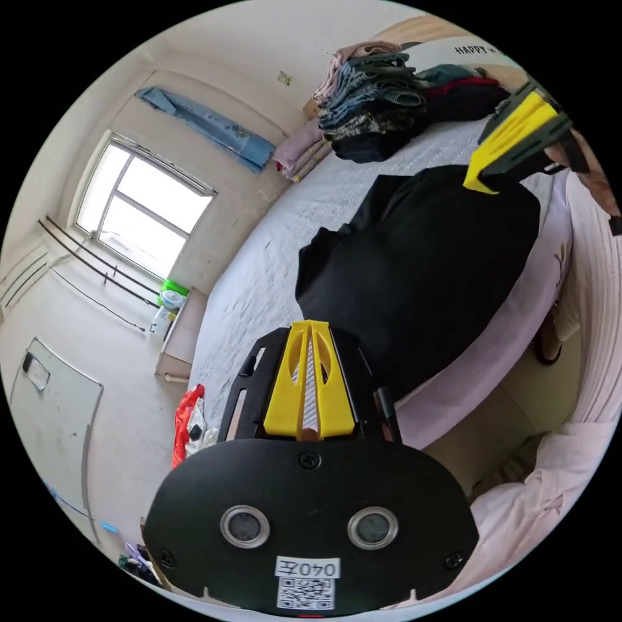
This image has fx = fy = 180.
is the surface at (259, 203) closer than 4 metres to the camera yes
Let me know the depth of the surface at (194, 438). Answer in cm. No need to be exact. 47 centimetres
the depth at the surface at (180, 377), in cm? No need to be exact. 140 centimetres
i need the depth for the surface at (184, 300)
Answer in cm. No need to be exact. 192 centimetres
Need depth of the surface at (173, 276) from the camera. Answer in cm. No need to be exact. 201 centimetres
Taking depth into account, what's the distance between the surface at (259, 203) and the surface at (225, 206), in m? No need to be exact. 0.41 metres
